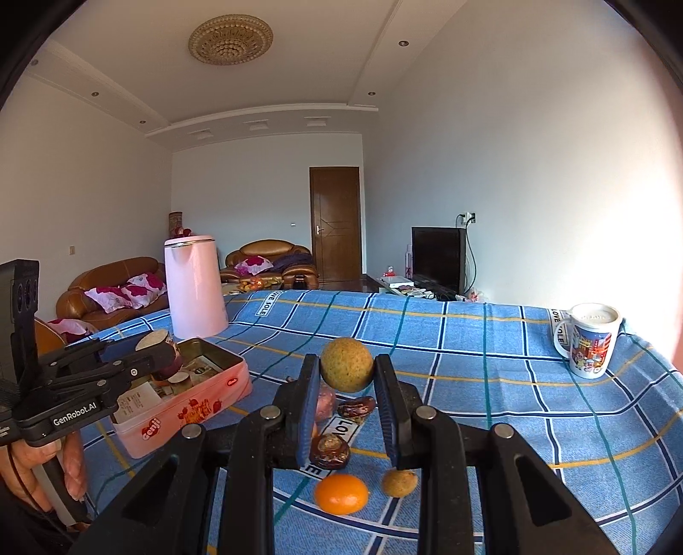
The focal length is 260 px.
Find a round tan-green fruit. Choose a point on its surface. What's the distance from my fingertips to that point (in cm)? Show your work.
Where the fingertips would meet: at (346, 366), depth ≈ 12.9 cm
Round tan-green fruit: at (347, 364), depth ≈ 11.0 cm
Ahead = object depth - fingertip depth = 11.0 - 12.9 = -1.9 cm
Right of the fingertips ≈ 0.0 cm
Down from the fingertips ≈ -0.6 cm
Straight-line distance = √(ahead² + right² + down²) = √((-1.9)² + 0.0² + (-0.6)²) = 2.0 cm
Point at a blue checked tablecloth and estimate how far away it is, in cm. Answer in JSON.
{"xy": [470, 342], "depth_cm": 40.6}
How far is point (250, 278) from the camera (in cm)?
326.7
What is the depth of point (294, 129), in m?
3.787
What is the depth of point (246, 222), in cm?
414.4
